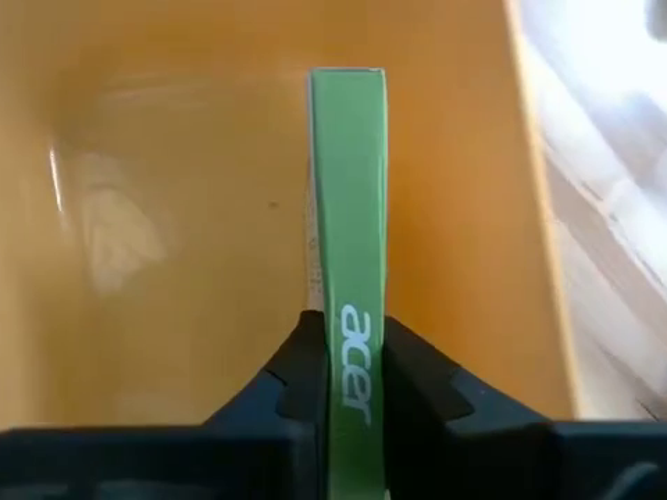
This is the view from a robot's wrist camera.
**Work out whether the green-edged card near (346,195) or the yellow bin near (10,278) is the more distant one.**
yellow bin

**depth of the point at (261,354)
Report lengths in inches. Digits only.**
7

**Tell me the distance from the viewpoint to the point at (466,196). Report lengths in inches. Digits only.**
5

**What's the distance between the yellow bin near (10,278) and the point at (261,354) (inches)? Digits only.**
3

**How far is the point at (445,385) from where the picture was taken (inches)? Digits only.**
3

**Can you estimate how far the point at (466,196) is from the green-edged card near (346,195) (inches)? Digits only.**
3

